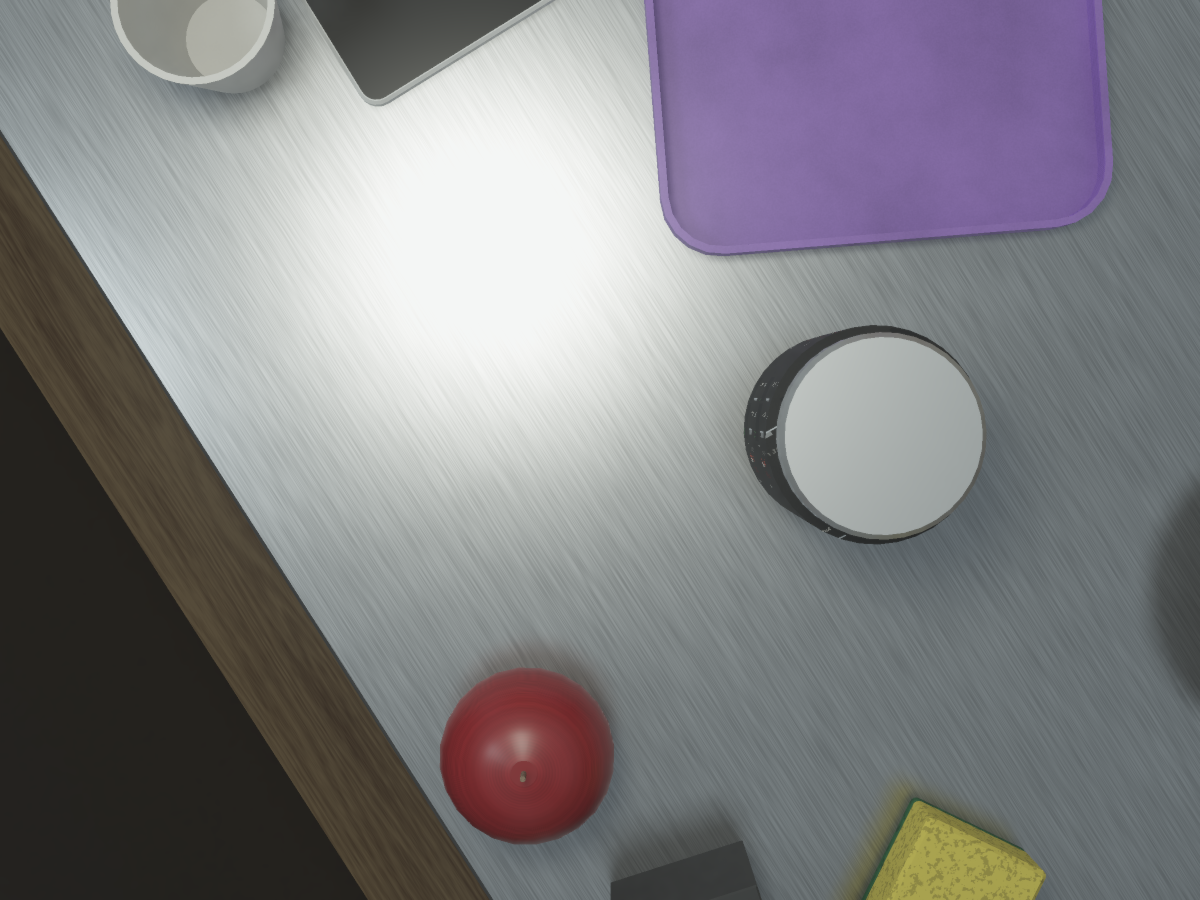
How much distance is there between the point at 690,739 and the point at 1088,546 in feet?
0.69

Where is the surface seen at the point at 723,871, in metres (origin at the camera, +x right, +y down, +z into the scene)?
(0.056, 0.190, 0.756)

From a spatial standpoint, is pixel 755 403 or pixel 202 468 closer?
pixel 755 403

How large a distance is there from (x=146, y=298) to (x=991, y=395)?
400 millimetres

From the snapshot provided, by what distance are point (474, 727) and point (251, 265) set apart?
0.24m

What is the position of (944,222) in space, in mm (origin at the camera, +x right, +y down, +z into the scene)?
(161, -106, 783)

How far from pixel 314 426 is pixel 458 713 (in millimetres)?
154

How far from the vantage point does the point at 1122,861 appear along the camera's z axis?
2.612 feet

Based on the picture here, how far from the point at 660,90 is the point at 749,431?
16.6 cm

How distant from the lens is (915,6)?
2.558ft

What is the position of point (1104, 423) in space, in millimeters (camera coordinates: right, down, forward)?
(238, -12, 789)

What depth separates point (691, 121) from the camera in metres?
0.78

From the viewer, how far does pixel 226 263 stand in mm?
786

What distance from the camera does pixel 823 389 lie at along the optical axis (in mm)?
660

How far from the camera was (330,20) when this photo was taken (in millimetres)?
774

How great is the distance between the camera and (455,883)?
1.68 m

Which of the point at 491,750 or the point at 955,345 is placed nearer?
the point at 491,750

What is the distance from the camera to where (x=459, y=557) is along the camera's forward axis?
0.79m

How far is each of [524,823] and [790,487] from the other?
0.19 meters

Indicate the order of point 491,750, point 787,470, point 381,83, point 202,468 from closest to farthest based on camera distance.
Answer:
point 787,470, point 491,750, point 381,83, point 202,468

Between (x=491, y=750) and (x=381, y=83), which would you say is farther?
(x=381, y=83)

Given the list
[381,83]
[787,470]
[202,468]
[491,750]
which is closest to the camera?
[787,470]

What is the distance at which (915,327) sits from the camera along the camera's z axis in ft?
2.58
